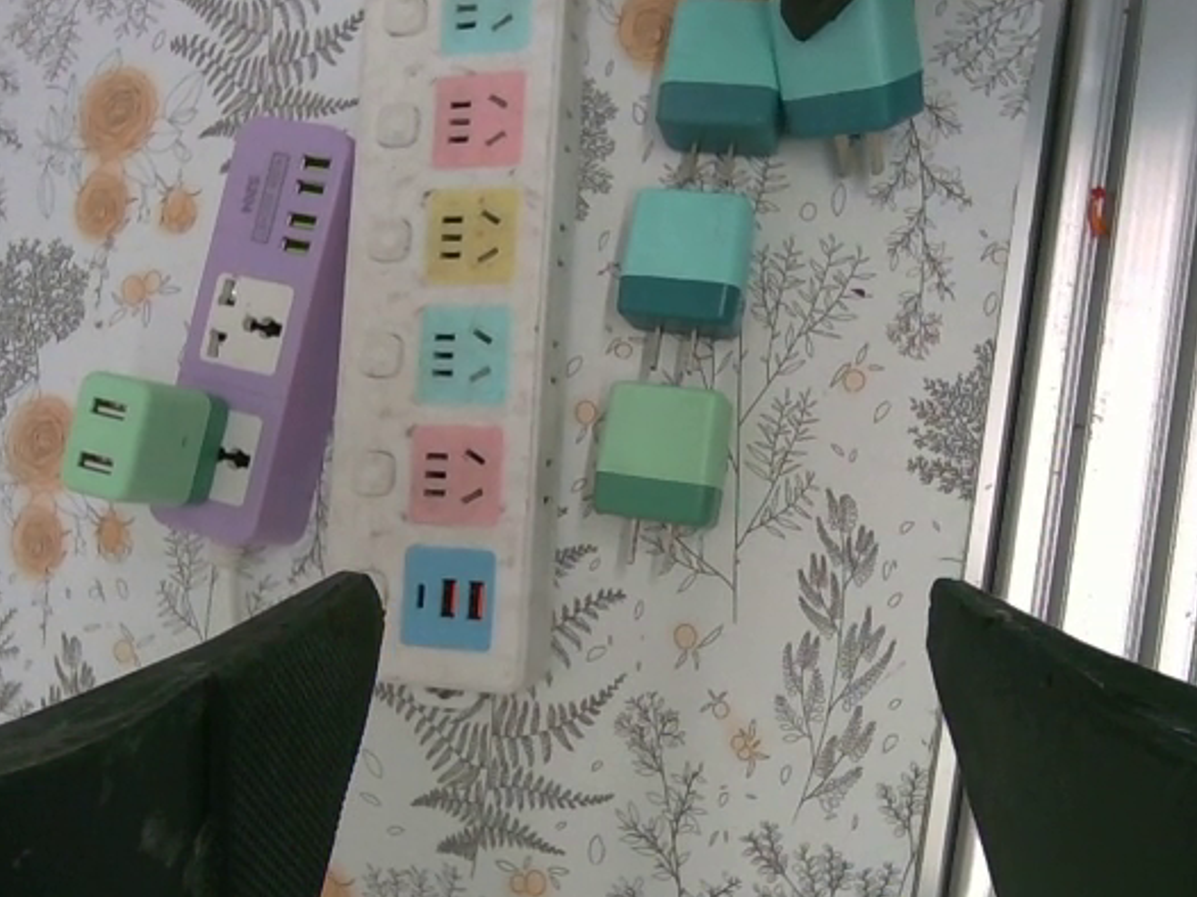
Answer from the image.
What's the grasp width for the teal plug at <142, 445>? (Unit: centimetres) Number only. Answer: 4.6
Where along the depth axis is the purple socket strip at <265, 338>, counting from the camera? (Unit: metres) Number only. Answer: 0.328
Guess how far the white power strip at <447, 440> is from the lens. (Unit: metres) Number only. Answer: 0.309
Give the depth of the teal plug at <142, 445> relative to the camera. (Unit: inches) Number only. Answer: 11.2
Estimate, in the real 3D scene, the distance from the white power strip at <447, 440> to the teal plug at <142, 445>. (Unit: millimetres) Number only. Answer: 97
